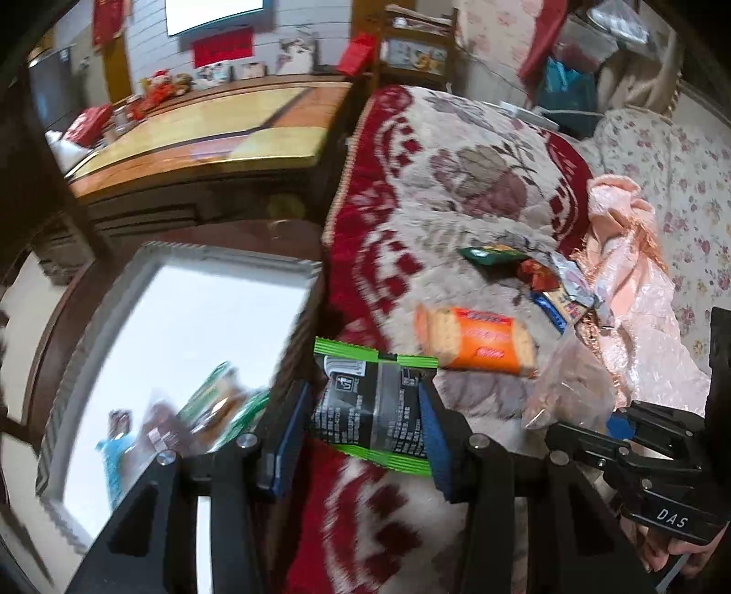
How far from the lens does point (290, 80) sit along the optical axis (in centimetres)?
106.4

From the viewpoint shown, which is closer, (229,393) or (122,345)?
(229,393)

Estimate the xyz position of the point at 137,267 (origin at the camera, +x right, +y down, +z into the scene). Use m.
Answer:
(-0.256, -0.054, 0.243)

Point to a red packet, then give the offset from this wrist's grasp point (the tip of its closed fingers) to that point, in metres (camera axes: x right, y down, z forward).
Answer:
(540, 274), offset (0.209, -0.082, 0.149)

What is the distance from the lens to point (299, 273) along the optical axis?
9.46 inches

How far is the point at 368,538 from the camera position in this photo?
0.16 m

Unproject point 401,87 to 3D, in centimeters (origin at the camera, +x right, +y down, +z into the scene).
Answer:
(8.4, -47.7, 44.1)

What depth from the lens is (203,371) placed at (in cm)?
20.8

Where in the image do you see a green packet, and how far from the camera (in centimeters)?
(491, 255), 28.7 centimeters

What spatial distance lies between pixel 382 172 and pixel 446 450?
0.41 meters

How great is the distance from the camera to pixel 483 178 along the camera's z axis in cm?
37.9

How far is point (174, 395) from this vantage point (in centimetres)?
19.4

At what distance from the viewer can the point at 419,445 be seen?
0.336 ft

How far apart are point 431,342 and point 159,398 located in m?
0.24

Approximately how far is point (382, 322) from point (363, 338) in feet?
0.08

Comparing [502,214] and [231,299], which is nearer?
[231,299]

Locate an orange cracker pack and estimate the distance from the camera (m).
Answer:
(474, 337), 0.226 m

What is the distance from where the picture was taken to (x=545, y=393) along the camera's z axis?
115 millimetres

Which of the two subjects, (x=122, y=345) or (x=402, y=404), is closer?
(x=402, y=404)

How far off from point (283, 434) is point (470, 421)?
0.17 meters
